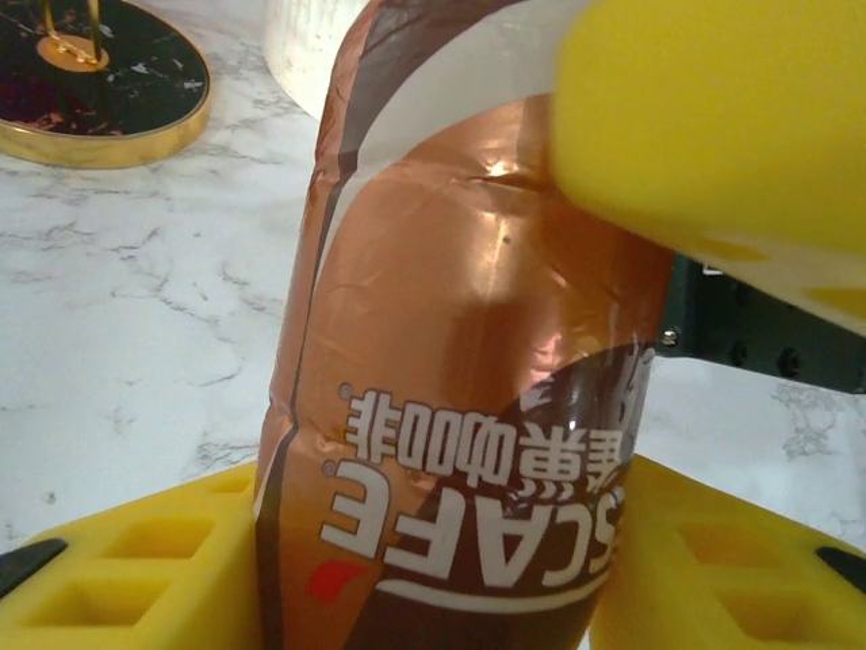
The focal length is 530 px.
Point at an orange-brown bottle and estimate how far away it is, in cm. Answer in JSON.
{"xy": [458, 389], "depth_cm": 5.7}
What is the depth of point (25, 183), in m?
0.279
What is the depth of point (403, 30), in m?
0.062
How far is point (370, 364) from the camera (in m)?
0.061
